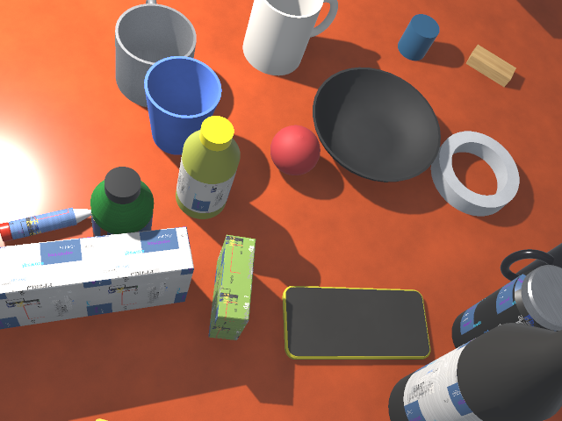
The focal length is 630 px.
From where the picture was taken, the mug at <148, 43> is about seven hundred forty-six millimetres away.
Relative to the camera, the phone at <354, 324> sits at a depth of six hundred fifty-three millimetres.
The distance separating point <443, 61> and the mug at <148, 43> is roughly four hundred two millimetres.
